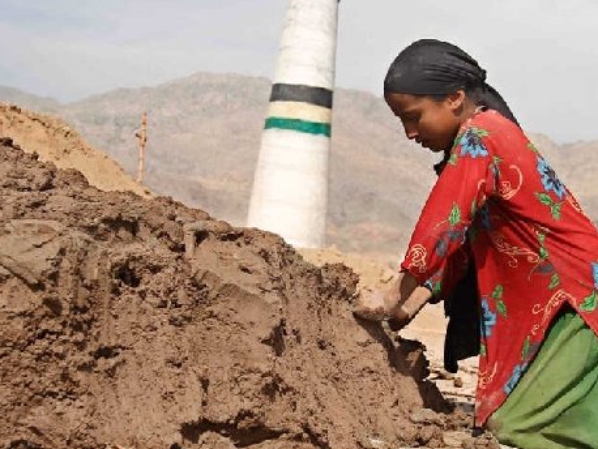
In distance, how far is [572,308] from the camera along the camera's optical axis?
15.0 feet

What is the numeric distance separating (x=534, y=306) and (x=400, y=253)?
33.9 m

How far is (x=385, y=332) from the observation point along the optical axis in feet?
16.5

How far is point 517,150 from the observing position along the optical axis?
4.43m

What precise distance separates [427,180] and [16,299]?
59.9 meters

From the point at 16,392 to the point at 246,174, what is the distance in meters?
55.0

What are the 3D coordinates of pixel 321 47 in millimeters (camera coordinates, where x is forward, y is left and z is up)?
(14872, -313, 2422)

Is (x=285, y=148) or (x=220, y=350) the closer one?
(x=220, y=350)

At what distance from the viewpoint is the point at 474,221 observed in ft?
15.4

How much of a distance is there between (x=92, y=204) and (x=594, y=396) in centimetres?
225

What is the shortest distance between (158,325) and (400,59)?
58.9 inches

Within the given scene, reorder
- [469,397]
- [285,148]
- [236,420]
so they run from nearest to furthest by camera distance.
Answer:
[236,420], [469,397], [285,148]

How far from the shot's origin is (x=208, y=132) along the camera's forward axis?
233ft

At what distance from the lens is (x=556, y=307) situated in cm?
454

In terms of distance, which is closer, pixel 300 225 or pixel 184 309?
pixel 184 309

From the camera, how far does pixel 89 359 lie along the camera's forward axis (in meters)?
3.96

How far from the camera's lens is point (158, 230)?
4.59 meters

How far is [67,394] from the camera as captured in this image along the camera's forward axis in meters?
3.90

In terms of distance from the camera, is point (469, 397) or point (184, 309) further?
point (469, 397)

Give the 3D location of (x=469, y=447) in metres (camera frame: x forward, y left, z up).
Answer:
(4.49, -0.71, -0.92)

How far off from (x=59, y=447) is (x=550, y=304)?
6.87 ft

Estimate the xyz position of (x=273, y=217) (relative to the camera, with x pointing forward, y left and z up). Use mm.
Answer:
(15171, 356, 100)

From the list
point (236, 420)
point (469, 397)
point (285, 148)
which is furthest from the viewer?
point (285, 148)
